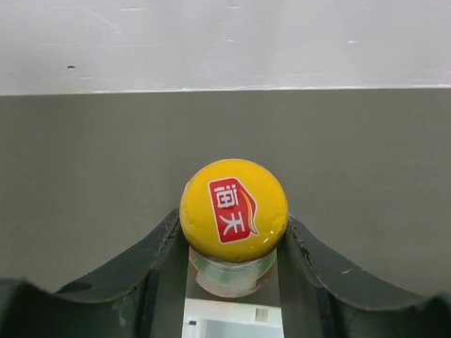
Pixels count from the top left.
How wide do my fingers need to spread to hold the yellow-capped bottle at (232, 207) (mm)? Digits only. 32
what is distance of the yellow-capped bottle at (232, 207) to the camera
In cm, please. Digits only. 10.9
